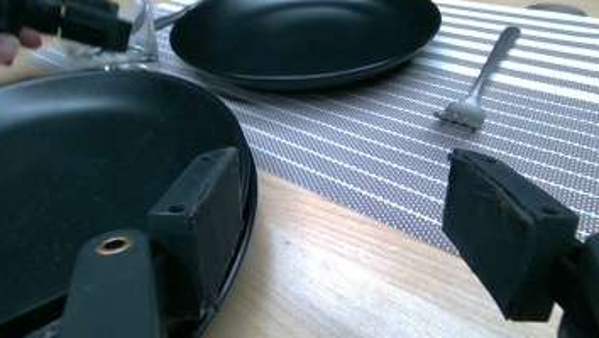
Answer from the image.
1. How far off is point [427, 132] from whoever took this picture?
~21.0 centimetres
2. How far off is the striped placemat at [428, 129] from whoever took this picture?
~21.3 centimetres
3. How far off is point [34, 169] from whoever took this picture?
~18.8 centimetres
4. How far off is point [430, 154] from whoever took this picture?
~19.6 centimetres
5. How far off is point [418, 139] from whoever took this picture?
~20.7 centimetres
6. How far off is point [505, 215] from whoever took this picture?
~7.4 centimetres
